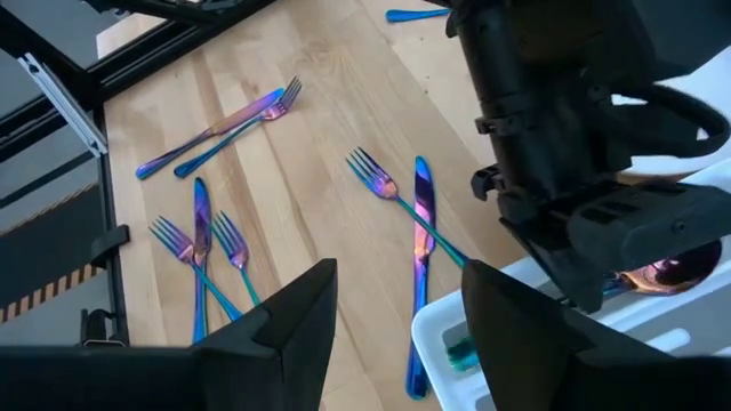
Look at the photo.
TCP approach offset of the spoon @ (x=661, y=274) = 0.141 m
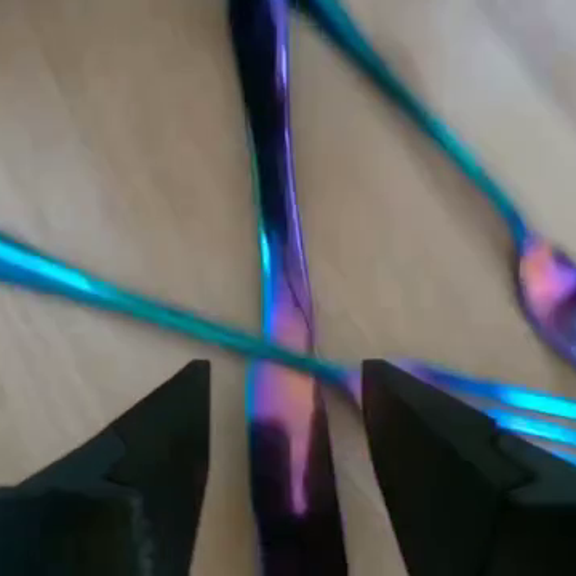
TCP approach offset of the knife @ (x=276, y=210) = 0.048 m
